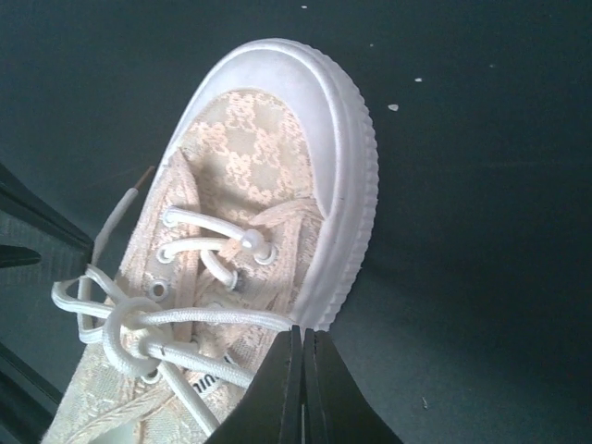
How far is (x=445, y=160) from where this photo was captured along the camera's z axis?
0.546 ft

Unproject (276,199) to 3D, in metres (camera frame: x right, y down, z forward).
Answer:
(-0.007, -0.010, 0.155)

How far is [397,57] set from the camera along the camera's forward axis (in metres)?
0.18

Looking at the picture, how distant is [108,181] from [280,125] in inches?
5.62

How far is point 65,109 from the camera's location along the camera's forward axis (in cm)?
24.9

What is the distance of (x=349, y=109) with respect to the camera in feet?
0.46

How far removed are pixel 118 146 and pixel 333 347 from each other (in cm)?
20.7

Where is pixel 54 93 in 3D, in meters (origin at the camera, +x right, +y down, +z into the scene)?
(-0.169, -0.092, 0.254)

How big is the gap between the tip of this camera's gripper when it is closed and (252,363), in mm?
44

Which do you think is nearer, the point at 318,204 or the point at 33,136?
the point at 318,204

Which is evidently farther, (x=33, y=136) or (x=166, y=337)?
(x=33, y=136)

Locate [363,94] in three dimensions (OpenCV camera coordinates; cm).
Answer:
(3.6, -6.5, 18.3)

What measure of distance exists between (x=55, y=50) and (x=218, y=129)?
19.6 centimetres

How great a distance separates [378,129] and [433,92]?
0.03 meters

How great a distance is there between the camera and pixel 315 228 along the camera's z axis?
136mm

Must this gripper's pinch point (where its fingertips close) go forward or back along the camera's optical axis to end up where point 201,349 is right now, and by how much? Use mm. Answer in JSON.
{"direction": "forward", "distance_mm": 34}

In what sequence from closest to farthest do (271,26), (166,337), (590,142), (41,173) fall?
1. (166,337)
2. (590,142)
3. (271,26)
4. (41,173)

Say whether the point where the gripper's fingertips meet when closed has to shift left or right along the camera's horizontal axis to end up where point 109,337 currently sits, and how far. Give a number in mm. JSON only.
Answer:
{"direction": "left", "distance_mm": 60}

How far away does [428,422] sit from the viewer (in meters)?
0.16

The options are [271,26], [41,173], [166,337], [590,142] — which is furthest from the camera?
[41,173]

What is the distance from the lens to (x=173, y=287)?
0.14 metres

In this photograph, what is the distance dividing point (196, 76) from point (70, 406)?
18.0 cm

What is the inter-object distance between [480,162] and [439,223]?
0.107 feet

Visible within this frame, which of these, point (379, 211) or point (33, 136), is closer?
point (379, 211)

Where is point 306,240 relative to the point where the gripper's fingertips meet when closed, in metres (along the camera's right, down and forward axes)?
(0.003, -0.027, 0.041)

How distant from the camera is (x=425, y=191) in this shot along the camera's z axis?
16.7 cm

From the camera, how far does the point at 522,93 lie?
15.9cm
